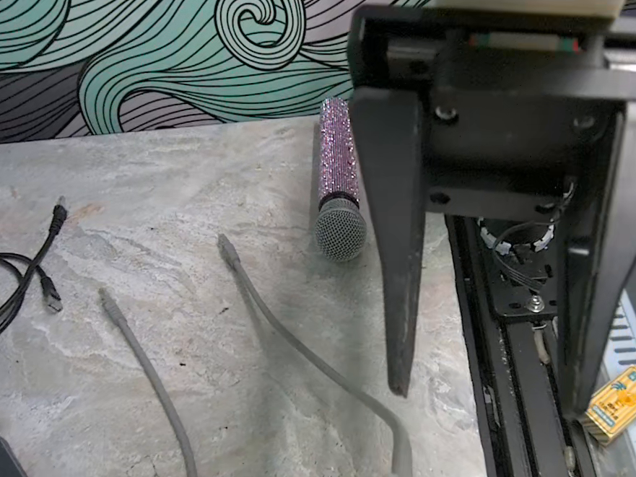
Is the spot at pixel (x=292, y=53) nearer to the camera than the spot at pixel (x=171, y=192), or the other way round?
Should be the spot at pixel (x=171, y=192).
Is the spot at pixel (x=530, y=345) nearer to the camera than the spot at pixel (x=107, y=340), or the other way round?
Should be the spot at pixel (x=530, y=345).
Is the spot at pixel (x=390, y=257) nearer to the camera than the spot at pixel (x=91, y=146), or the other way round?
Should be the spot at pixel (x=390, y=257).
Tell me the distance from the viewpoint to the spot at pixel (x=412, y=79). Give it in inches. Round it.
6 inches or so.
